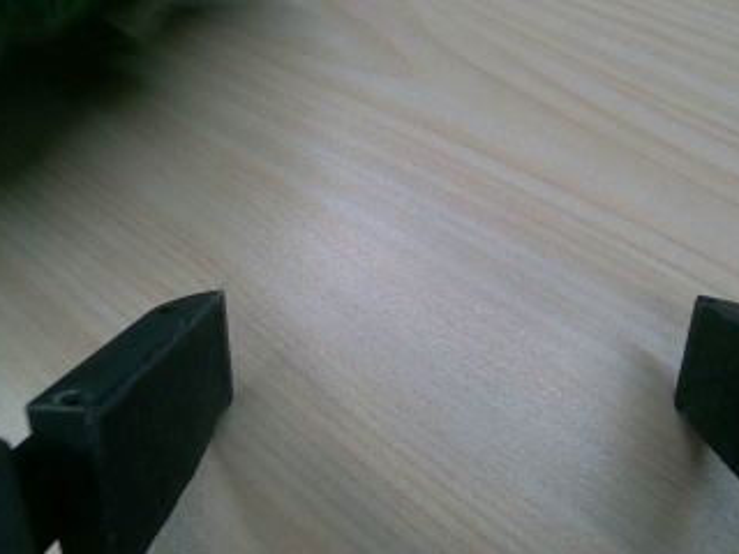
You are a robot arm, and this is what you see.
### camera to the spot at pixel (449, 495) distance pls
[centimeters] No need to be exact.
9

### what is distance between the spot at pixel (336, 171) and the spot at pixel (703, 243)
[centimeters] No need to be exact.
9

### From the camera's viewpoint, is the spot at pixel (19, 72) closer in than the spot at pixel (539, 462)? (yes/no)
No

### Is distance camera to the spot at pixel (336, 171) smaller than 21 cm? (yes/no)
Yes

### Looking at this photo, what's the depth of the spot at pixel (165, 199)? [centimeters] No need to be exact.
13

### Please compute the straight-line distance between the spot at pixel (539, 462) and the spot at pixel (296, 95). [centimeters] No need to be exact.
11

